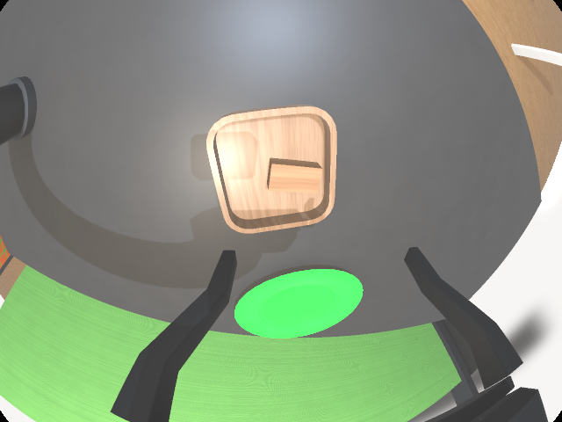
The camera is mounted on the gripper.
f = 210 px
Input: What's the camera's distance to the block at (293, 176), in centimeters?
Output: around 21.7 cm
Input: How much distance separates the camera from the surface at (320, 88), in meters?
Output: around 0.191 m
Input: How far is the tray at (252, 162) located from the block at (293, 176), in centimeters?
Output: around 4.7 cm
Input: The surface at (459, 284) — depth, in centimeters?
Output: around 54.2 cm
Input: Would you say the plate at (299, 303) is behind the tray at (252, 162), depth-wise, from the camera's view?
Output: yes
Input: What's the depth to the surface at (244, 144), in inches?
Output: around 8.3 in
